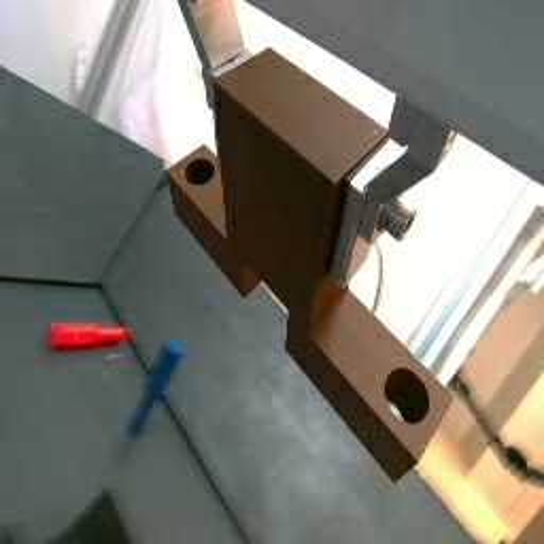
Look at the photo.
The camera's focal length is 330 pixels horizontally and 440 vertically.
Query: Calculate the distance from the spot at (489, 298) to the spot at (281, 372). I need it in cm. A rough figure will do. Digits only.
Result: 30
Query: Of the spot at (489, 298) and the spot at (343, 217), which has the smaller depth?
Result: spot at (343, 217)
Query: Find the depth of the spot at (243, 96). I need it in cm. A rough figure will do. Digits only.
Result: 15
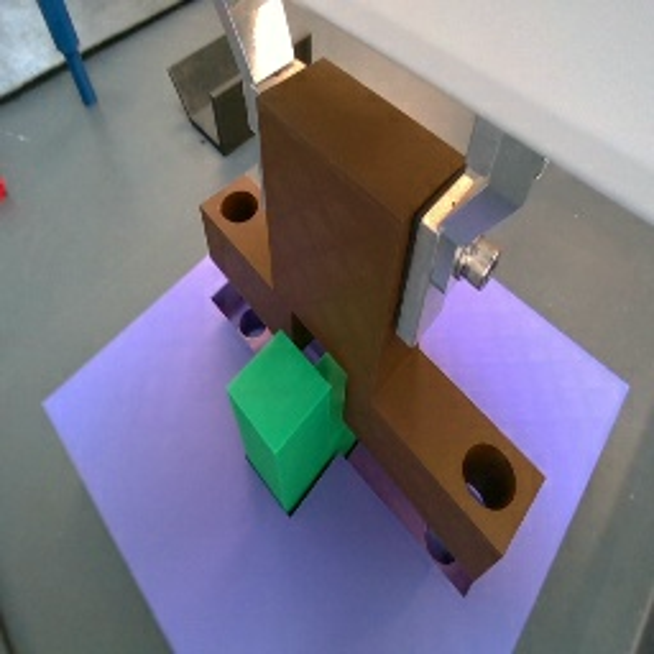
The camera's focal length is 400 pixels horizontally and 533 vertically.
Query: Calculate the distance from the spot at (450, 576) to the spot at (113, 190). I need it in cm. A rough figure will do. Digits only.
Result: 37
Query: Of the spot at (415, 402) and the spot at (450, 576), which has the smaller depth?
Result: spot at (415, 402)
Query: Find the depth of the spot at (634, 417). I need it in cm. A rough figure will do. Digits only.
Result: 27
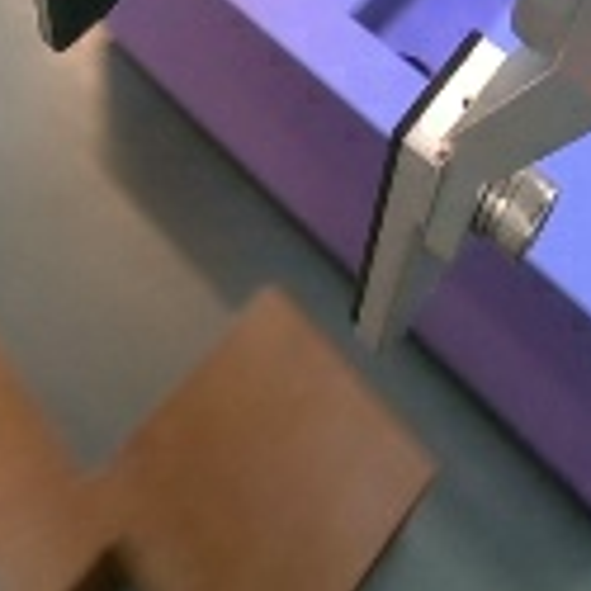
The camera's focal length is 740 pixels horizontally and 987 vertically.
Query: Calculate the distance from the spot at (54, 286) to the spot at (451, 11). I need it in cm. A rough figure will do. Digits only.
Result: 16
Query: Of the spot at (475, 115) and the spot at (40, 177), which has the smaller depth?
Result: spot at (475, 115)
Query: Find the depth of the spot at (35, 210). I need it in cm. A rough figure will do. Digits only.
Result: 25
